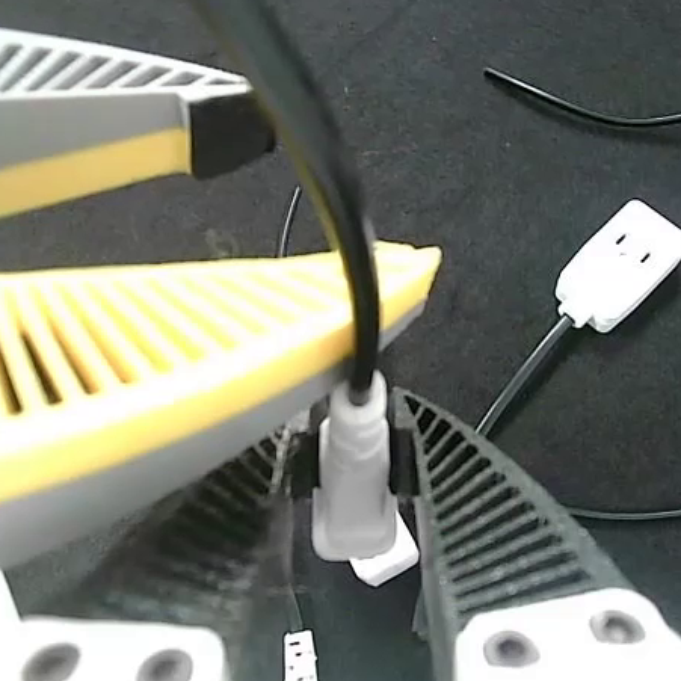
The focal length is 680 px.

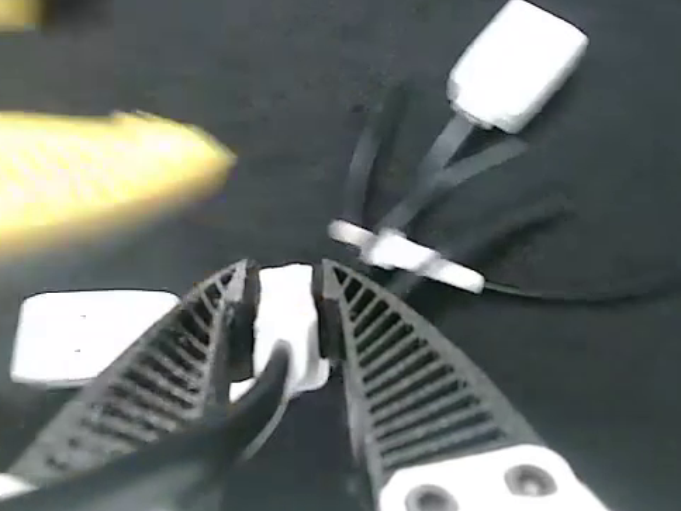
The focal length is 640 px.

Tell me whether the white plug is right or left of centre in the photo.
right
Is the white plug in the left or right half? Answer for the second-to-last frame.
right
